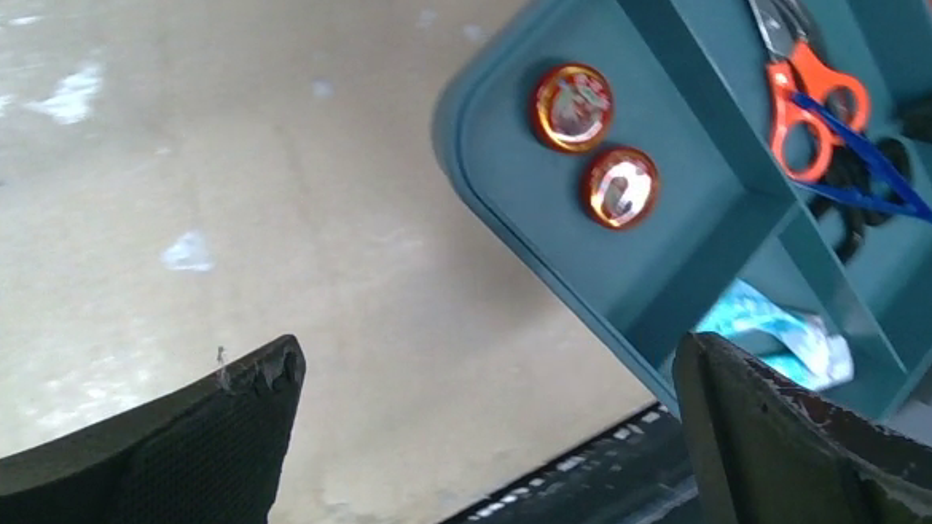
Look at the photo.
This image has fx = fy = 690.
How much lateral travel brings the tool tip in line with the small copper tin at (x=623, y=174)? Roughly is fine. Right 3cm.
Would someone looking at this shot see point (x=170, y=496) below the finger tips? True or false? True.
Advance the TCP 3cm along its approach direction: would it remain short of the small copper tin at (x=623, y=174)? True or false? True.
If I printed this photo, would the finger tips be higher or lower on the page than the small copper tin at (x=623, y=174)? Lower.
